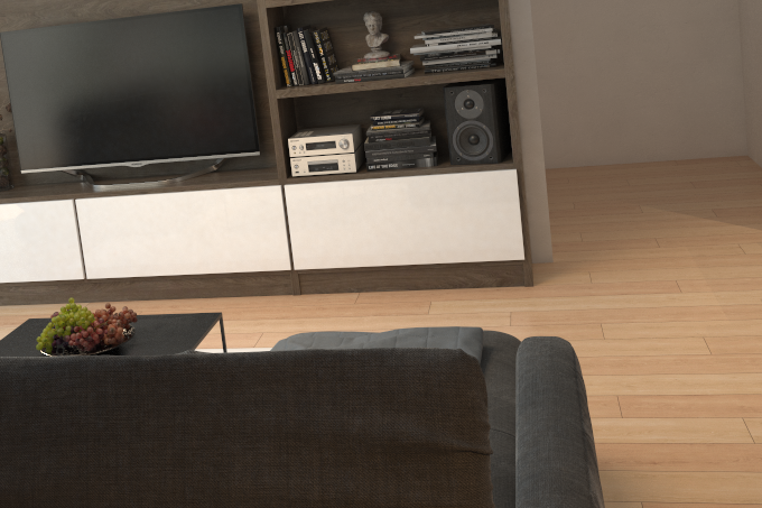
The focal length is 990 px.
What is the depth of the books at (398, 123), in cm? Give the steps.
Endpoints: (371, 124), (428, 122)
True span ~ 25.2 cm
Span in the image = sqrt((428 - 371)**2 + (124 - 122)**2) = 57 px
Depth = focal length * true span / span in the image = 990 * 25.2 / 57 = 437.7 cm
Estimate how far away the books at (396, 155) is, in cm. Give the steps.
Endpoints: (364, 154), (437, 152)
True span ~ 31.7 cm
Span in the image = sqrt((437 - 364)**2 + (154 - 152)**2) = 73 px
Depth = focal length * true span / span in the image = 990 * 31.7 / 73 = 429.9 cm
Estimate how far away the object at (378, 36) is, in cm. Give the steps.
Endpoints: (375, 11), (376, 59)
True span ~ 21.3 cm
Span in the image = sqrt((376 - 375)**2 + (59 - 11)**2) = 48 px
Depth = focal length * true span / span in the image = 990 * 21.3 / 48 = 439.3 cm
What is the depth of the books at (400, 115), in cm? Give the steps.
Endpoints: (370, 117), (423, 114)
True span ~ 23.6 cm
Span in the image = sqrt((423 - 370)**2 + (117 - 114)**2) = 53 px
Depth = focal length * true span / span in the image = 990 * 23.6 / 53 = 440.8 cm
